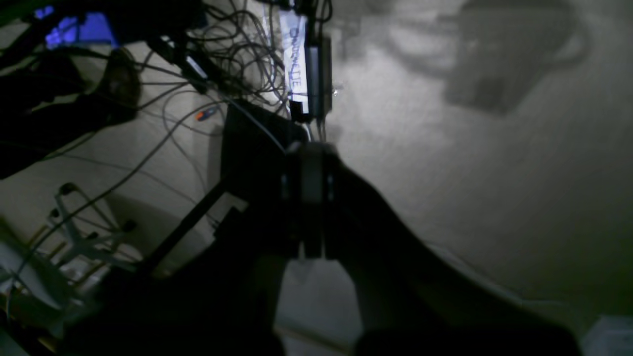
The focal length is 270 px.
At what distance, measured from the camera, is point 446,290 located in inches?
2.09
